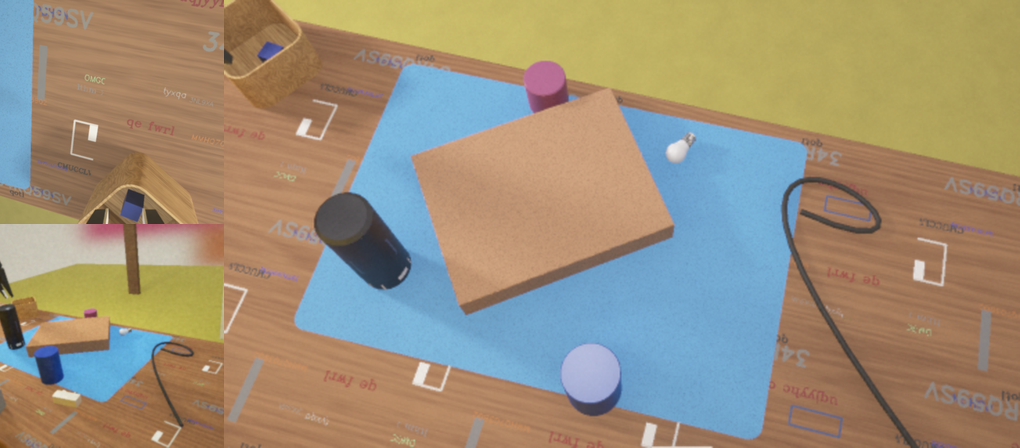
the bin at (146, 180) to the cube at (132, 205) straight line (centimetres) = 6
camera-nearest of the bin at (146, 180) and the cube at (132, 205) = bin
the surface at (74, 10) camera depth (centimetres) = 19
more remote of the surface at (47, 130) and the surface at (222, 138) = surface at (47, 130)
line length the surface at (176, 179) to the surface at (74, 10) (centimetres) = 22
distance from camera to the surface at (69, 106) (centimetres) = 22
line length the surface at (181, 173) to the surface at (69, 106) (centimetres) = 16
